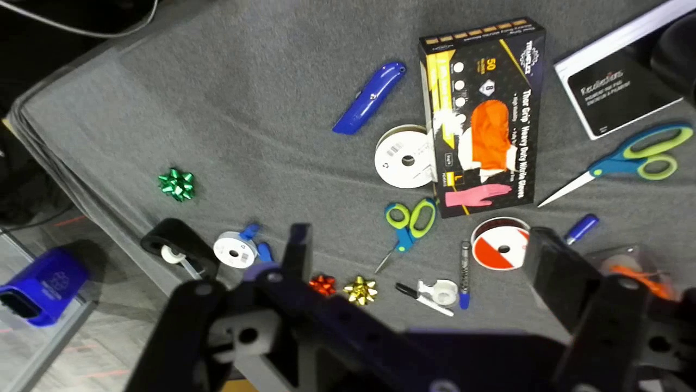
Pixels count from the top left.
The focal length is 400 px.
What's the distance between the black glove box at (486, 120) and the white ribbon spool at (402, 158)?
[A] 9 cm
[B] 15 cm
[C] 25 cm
[B]
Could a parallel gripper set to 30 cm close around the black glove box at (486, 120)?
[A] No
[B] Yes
[B]
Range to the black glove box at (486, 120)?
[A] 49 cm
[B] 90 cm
[A]
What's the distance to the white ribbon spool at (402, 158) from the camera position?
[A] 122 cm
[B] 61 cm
[B]
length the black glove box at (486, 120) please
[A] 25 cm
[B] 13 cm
[A]
